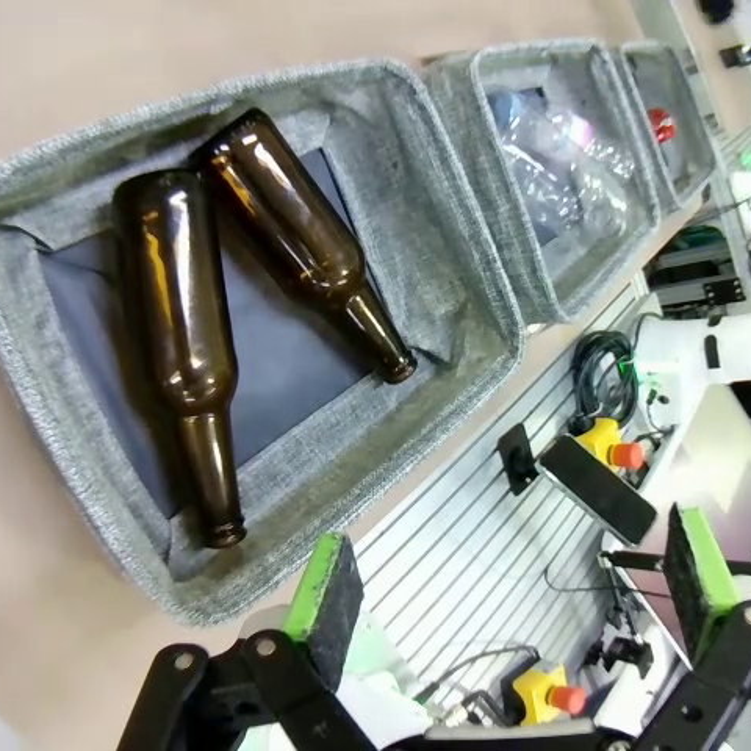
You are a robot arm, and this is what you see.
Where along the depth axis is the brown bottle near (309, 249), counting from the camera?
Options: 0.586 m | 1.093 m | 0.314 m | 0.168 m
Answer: 0.314 m
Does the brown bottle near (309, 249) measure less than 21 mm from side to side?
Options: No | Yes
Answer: No
